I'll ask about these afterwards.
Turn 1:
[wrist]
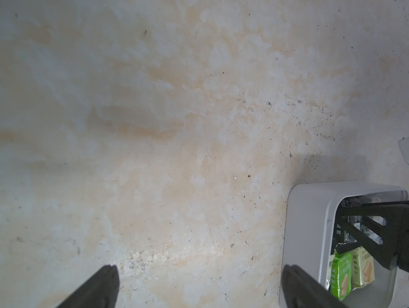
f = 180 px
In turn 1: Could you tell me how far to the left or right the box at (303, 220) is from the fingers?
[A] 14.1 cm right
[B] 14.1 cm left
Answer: A
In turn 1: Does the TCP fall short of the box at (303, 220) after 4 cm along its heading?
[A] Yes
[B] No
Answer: A
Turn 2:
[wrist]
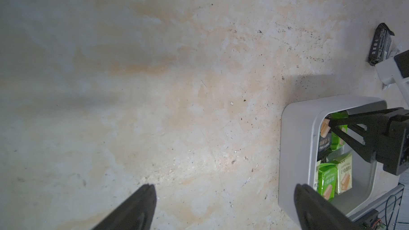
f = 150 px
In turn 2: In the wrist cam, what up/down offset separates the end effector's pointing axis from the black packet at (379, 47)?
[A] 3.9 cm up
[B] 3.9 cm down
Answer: A
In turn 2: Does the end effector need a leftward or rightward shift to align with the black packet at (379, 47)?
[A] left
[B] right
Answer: B
